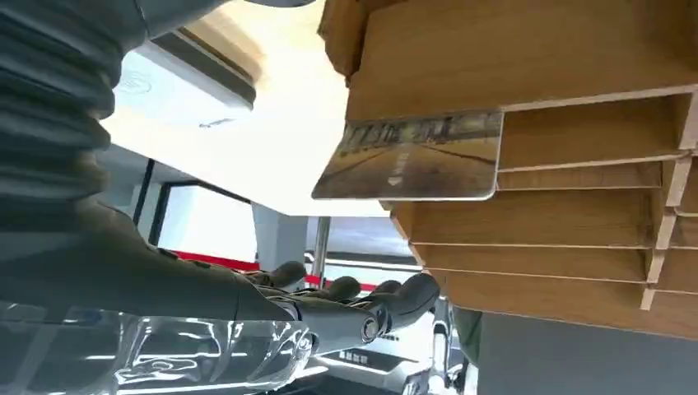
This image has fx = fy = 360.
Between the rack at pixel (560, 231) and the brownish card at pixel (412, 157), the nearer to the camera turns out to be the brownish card.
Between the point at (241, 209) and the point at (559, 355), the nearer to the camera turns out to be the point at (559, 355).
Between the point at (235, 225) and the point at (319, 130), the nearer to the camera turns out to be the point at (319, 130).
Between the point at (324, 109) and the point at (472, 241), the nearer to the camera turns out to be the point at (472, 241).
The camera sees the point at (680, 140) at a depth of 4.1 inches.
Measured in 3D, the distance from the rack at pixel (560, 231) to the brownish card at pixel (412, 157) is 3.7 inches.
